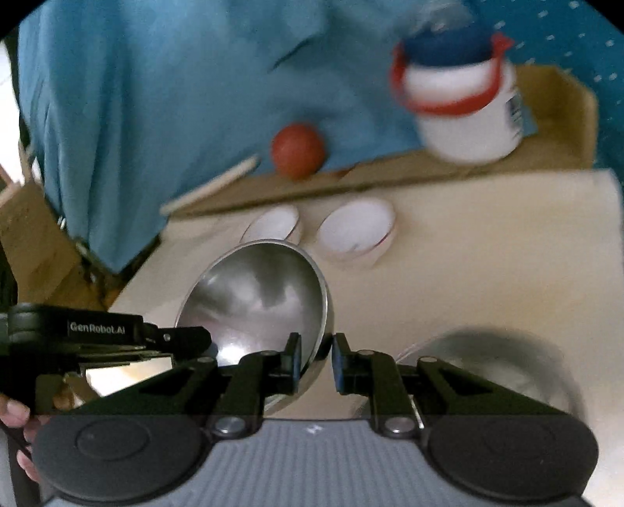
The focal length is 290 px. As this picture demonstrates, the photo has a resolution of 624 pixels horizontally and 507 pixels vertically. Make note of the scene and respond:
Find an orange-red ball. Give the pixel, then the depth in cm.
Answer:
[298, 150], 31.1 cm

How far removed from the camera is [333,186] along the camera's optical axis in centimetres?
31.9

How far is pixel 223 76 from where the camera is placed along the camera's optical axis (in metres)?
0.314

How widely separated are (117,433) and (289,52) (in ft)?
0.876

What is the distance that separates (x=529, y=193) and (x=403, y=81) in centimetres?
14.9

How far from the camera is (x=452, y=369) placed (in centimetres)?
7.7

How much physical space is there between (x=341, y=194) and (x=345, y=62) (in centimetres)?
17.0

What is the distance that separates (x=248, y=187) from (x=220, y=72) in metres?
0.177

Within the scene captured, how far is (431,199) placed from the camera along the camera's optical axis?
281 mm

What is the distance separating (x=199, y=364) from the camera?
8.3cm

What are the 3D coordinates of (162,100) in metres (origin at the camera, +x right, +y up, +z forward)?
(-0.238, 0.264, 0.346)

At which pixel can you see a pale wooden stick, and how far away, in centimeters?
(211,187), 43.7 centimeters

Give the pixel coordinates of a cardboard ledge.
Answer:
(390, 176)

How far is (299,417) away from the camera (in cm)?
21.9

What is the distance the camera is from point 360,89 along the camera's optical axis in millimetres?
283

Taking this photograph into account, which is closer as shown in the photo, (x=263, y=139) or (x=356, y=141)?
(x=356, y=141)

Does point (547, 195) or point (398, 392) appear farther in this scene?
point (547, 195)

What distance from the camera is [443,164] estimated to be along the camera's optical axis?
249 mm

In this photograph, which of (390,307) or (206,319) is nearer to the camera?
(206,319)

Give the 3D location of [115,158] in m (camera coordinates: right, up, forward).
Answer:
(-0.323, 0.181, 0.360)

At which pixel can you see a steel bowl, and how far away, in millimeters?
[257,300], 185 millimeters
